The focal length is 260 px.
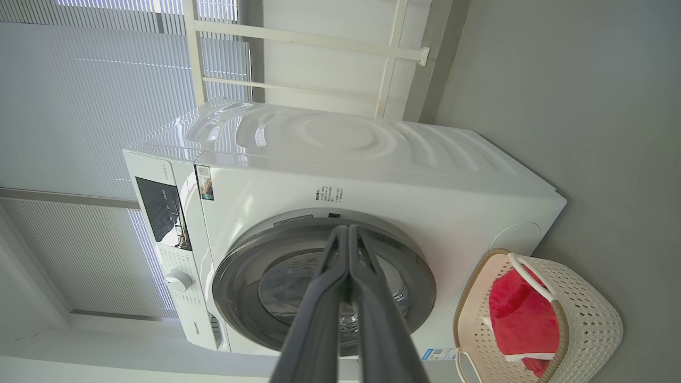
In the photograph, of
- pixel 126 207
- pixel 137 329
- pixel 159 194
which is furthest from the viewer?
pixel 137 329

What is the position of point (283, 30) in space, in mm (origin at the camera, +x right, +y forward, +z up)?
(-208, 1045, 648)

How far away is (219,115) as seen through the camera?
61.6 centimetres

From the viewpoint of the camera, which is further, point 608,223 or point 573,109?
point 573,109

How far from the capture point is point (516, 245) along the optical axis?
1.671 ft

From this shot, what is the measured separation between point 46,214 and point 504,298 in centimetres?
224.5

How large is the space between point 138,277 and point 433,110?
2087mm

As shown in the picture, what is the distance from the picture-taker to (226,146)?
0.48 metres

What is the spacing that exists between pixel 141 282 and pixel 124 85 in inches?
52.00

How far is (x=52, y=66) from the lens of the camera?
42.78 inches

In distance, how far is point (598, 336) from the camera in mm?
326

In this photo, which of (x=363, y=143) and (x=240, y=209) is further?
(x=363, y=143)

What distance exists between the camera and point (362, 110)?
3.873ft

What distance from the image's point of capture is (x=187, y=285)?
1.905ft

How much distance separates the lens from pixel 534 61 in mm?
591

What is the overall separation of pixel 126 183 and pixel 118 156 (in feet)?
0.53

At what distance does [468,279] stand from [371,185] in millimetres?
330

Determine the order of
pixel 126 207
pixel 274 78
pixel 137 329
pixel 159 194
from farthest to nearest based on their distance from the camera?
pixel 137 329
pixel 126 207
pixel 274 78
pixel 159 194

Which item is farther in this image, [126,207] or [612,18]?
[126,207]

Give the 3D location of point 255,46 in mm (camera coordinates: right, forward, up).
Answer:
(-323, 1050, 585)

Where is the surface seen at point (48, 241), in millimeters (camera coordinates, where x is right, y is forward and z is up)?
(-1808, 1572, -324)

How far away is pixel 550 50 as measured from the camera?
21.43 inches

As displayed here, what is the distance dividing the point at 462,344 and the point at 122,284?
84.88 inches
